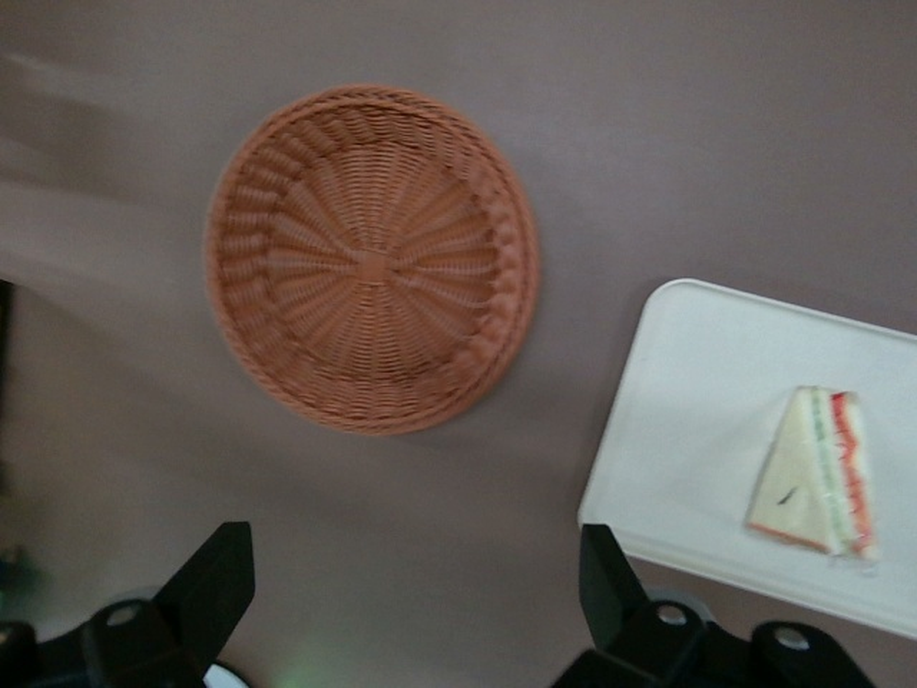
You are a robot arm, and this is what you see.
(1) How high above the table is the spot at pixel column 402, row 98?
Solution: 2 inches
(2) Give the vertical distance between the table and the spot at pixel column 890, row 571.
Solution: 0 inches
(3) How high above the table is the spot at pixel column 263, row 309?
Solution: 1 inch
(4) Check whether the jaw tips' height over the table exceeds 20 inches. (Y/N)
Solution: N
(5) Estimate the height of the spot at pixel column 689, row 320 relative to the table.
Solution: 0 inches
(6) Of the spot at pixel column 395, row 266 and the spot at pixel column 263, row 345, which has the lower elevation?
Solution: The spot at pixel column 395, row 266
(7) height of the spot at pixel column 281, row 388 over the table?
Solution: 2 inches
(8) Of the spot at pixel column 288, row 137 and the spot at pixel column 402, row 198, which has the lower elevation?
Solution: The spot at pixel column 402, row 198
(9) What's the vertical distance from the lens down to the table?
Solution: 20 inches
